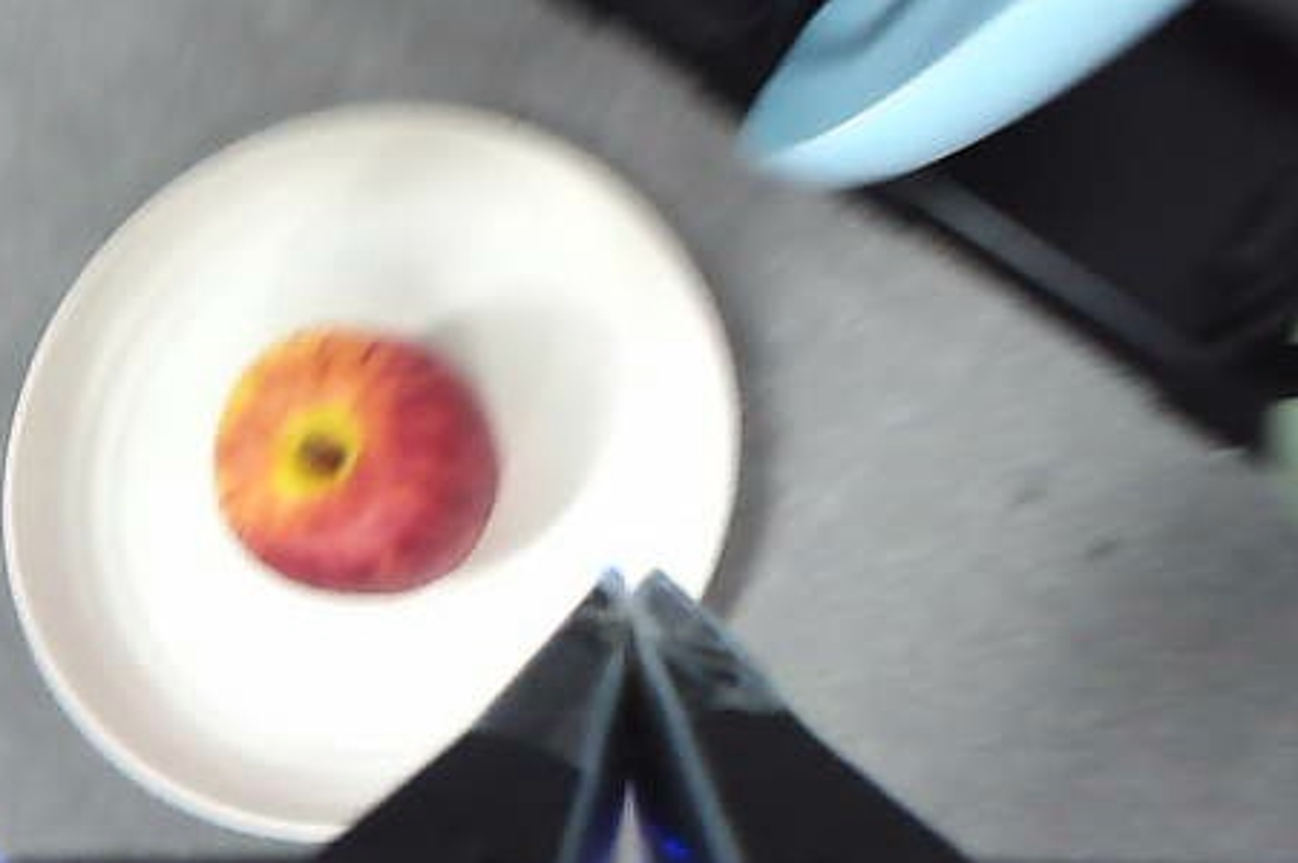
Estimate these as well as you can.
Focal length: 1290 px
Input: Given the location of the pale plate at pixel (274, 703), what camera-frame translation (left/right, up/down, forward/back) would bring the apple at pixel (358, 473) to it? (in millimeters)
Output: 32 millimeters to the left, then 67 millimeters down, then 46 millimeters forward
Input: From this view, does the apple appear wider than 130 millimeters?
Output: no
